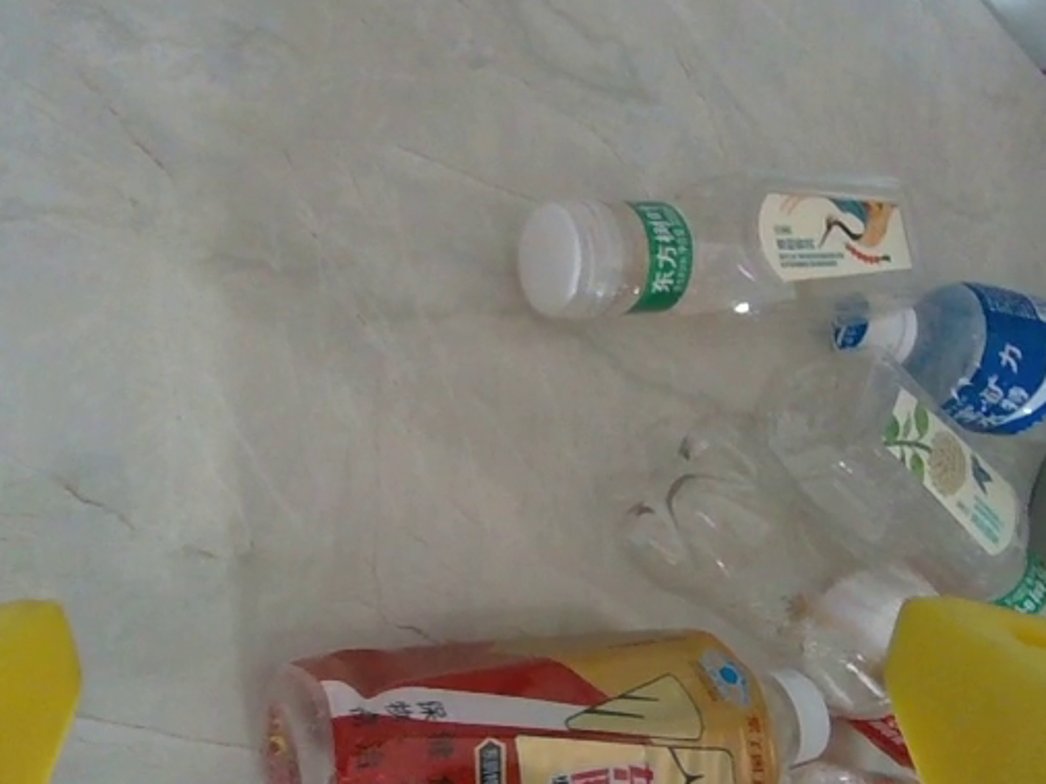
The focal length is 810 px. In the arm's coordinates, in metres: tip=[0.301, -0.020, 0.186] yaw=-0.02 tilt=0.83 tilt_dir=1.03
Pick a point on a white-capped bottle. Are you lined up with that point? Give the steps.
White-capped bottle: pixel (745, 245)
Spot straight below the gripper: (206, 578)
Gap right in the picture ≈ 0.162 m
Gap up in the picture ≈ 0.108 m
Picture right, in the arm's axes = (cos(yaw), sin(yaw)) = (cos(-0.02), sin(-0.02)) = (1.000, -0.020)
Picture up, in the arm's axes = (-sin(yaw), cos(yaw)) = (0.020, 1.000)
Move = gap right × picture right + gap up × picture up = 0.162 × (1.000, -0.020) + 0.108 × (0.020, 1.000) = (0.164, 0.105) m
Goal = tip + move = (0.301, -0.020) + (0.164, 0.105) = (0.465, 0.085) m
Length of the move = √(0.164² + 0.105²) = 0.195 m
Lined up (within 0.02 m)? 0.195 ≥ 0.02, so no
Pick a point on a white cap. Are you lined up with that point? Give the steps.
White cap: pixel (809, 706)
Spot straight below the gripper: (206, 578)
Gap right in the picture ≈ 0.189 m
Gap up in the picture ≈ -0.046 m
Picture right, in the arm's axes = (cos(yaw), sin(yaw)) = (cos(-0.02), sin(-0.02)) = (1.000, -0.020)
Picture up, in the arm's axes = (-sin(yaw), cos(yaw)) = (0.020, 1.000)
Move = gap right × picture right + gap up × picture up = 0.189 × (1.000, -0.020) + (-0.046) × (0.020, 1.000) = (0.188, -0.050) m
Goal = tip + move = (0.301, -0.020) + (0.188, -0.050) = (0.489, -0.070) m
Length of the move = √(0.188² + (-0.050)²) = 0.195 m
Lined up (within 0.02 m)? 0.195 ≥ 0.02, so no
